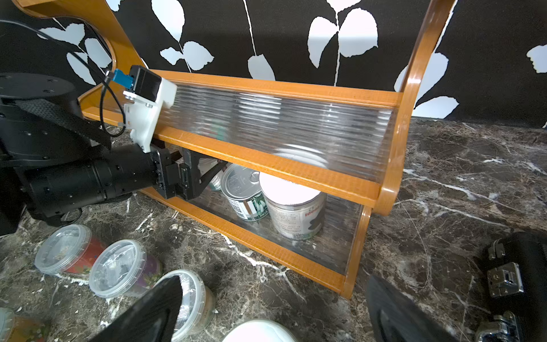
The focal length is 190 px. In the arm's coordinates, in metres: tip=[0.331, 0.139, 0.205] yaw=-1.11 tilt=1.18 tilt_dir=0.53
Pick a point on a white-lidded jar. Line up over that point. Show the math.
White-lidded jar: pixel (126, 270)
Going straight down, the gripper lands at: (297, 326)
Error right in the image ≈ -0.225 m
Error up in the image ≈ 0.053 m
Image right, in the arm's axes = (cos(yaw), sin(yaw)) = (cos(-1.11), sin(-1.11)) = (0.445, -0.896)
Image up, in the arm's axes = (-sin(yaw), cos(yaw)) = (0.896, 0.445)
Move = error right × image right + error up × image up = -0.225 × (0.445, -0.896) + 0.053 × (0.896, 0.445) = (-0.053, 0.225) m
Goal = tip + move = (0.331, 0.139) + (-0.053, 0.225) = (0.278, 0.364) m
Distance to move = √((-0.053)² + 0.225²) = 0.231 m
Lined up to begin with (within 0.02 m)? 0.231 ≥ 0.02, so no
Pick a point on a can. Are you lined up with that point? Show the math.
Can: pixel (240, 187)
Going straight down, the gripper lands at: (297, 326)
Error right in the image ≈ -0.068 m
Error up in the image ≈ 0.150 m
Image right, in the arm's axes = (cos(yaw), sin(yaw)) = (cos(-1.11), sin(-1.11)) = (0.445, -0.896)
Image up, in the arm's axes = (-sin(yaw), cos(yaw)) = (0.896, 0.445)
Move = error right × image right + error up × image up = -0.068 × (0.445, -0.896) + 0.150 × (0.896, 0.445) = (0.104, 0.128) m
Goal = tip + move = (0.331, 0.139) + (0.104, 0.128) = (0.435, 0.267) m
Distance to move = √(0.104² + 0.128²) = 0.165 m
Lined up (within 0.02 m)? 0.165 ≥ 0.02, so no
